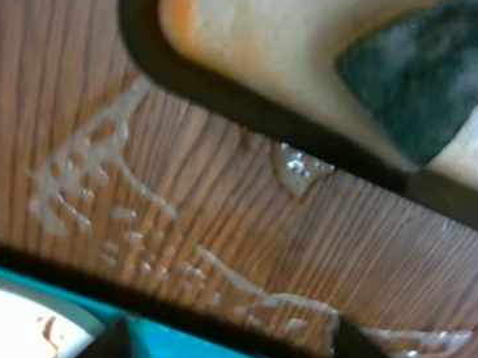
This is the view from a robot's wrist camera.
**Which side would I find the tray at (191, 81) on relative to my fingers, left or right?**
Pretty sure it's left.

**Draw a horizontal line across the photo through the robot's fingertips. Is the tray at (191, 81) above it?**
Yes.

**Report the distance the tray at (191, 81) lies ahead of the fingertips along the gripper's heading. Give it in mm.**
Roughly 94mm.

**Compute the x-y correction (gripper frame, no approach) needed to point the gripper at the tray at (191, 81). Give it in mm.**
Move 16mm left and 37mm up.

